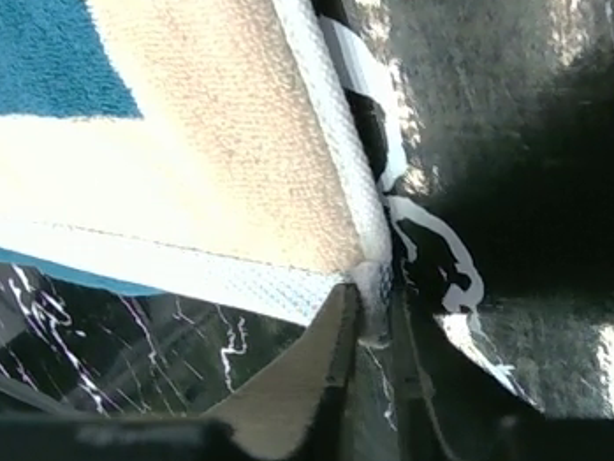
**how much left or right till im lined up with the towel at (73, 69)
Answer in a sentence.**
I need to move sideways to line up with the towel at (73, 69), and the move is 7.2 cm left.

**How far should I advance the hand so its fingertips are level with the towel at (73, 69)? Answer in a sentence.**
Along the gripper's pointing direction, the towel at (73, 69) lies ahead of the fingertips by 5.0 cm.

